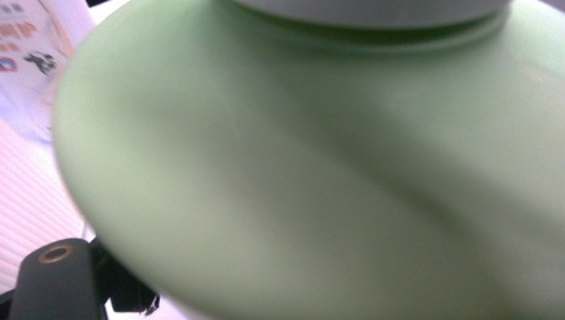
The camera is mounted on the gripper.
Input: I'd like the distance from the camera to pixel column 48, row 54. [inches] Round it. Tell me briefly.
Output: Pixel column 48, row 54 is at a depth of 8 inches.
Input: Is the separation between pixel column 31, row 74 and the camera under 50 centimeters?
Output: Yep.
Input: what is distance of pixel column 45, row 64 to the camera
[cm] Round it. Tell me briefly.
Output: Pixel column 45, row 64 is at a depth of 21 centimeters.
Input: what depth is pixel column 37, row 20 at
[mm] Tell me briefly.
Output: From where the picture was taken, pixel column 37, row 20 is about 194 millimeters away.
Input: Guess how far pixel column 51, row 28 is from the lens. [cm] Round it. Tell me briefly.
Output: Pixel column 51, row 28 is at a depth of 20 centimeters.
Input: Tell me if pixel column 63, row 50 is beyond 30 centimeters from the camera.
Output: Nope.
